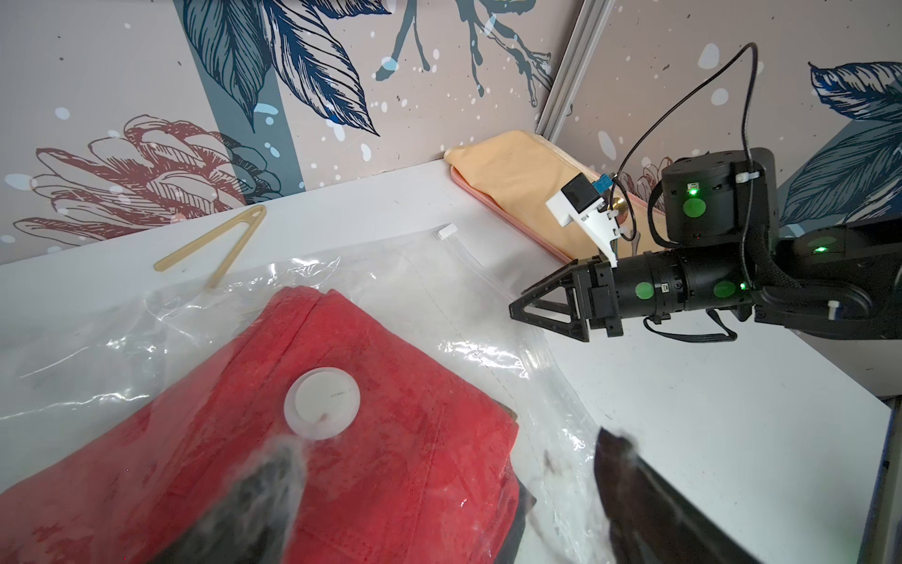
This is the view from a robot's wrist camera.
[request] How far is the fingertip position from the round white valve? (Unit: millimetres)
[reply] 175 mm
